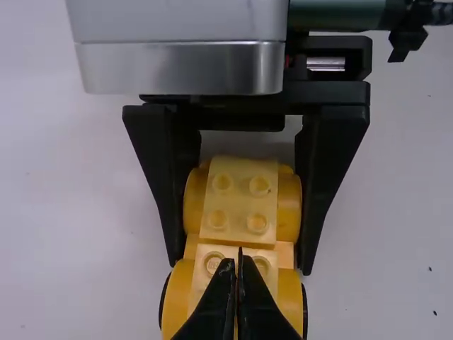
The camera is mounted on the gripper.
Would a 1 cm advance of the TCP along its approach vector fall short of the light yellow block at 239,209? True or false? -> true
